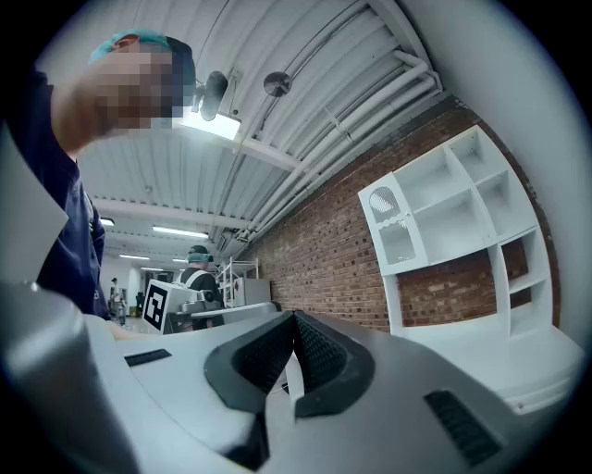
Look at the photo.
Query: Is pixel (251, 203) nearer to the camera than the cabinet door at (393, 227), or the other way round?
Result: The cabinet door at (393, 227)
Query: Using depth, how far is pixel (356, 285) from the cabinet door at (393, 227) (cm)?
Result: 71.0 centimeters
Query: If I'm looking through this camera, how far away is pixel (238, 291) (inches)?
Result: 89.5 inches
